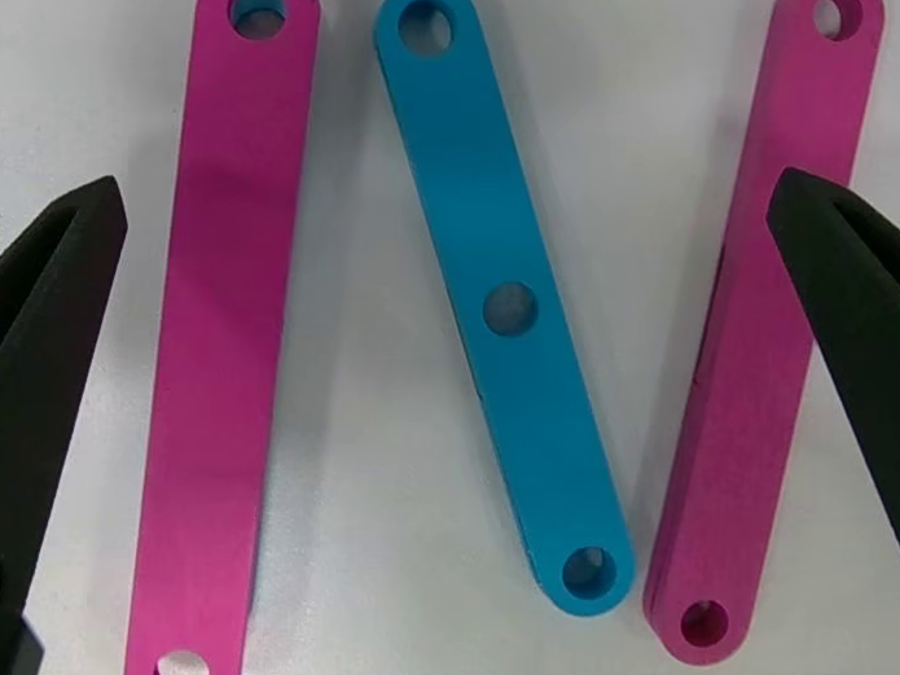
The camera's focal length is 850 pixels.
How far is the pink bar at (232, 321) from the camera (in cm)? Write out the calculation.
Real size ≈ 2.0 cm
Edges: (163, 313), (283, 327)
Apparent size = sqrt((283 - 163)^2 + (327 - 313)^2) = 121 px
Depth = focal length * real size / apparent size = 850 * 2.0 / 121 = 14.0 cm
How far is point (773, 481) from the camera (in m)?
0.15
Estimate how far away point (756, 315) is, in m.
0.15
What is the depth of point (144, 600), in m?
0.14
